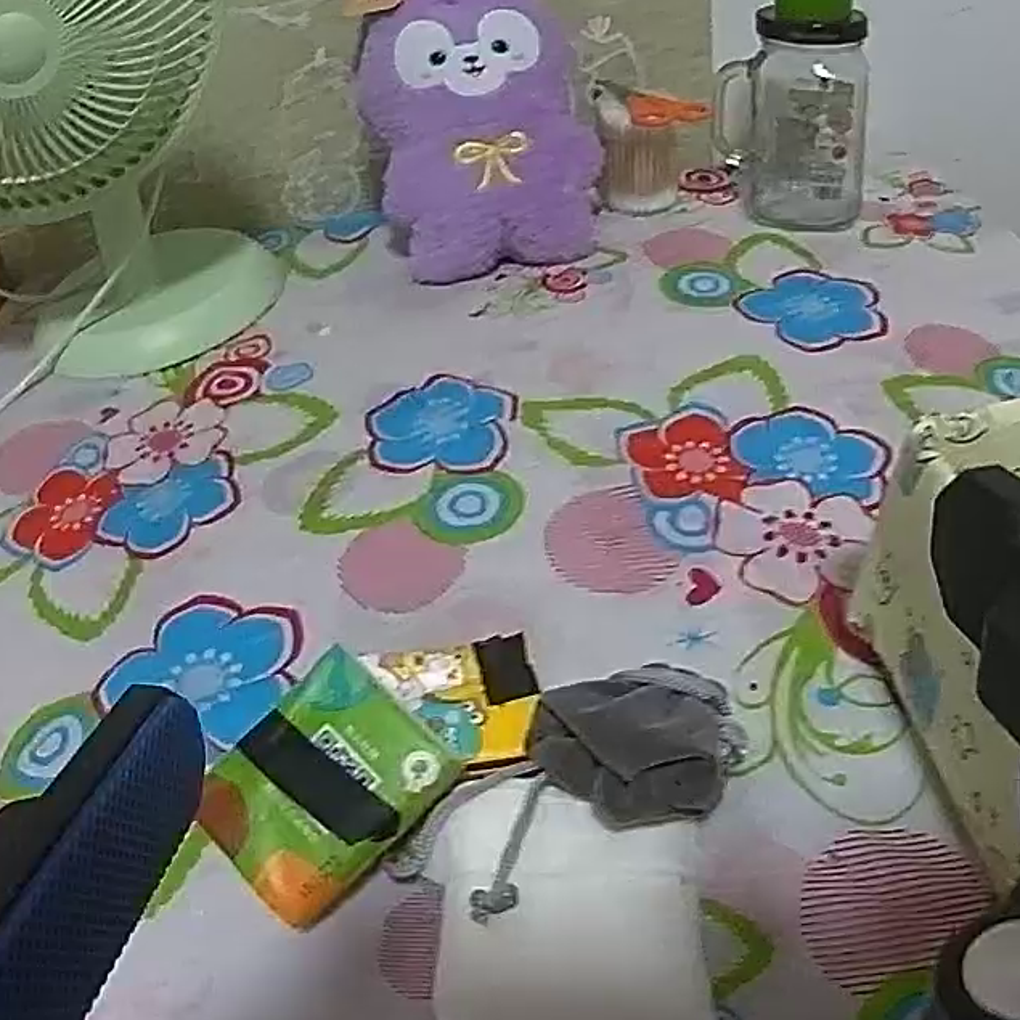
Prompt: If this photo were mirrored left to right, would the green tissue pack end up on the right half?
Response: yes

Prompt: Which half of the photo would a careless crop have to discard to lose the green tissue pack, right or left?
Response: left

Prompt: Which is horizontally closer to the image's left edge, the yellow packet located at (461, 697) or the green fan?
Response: the green fan

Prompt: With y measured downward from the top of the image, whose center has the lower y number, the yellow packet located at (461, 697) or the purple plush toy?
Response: the purple plush toy

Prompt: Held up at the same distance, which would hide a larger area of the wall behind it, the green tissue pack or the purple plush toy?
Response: the purple plush toy

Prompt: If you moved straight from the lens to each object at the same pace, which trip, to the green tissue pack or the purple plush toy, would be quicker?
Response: the green tissue pack

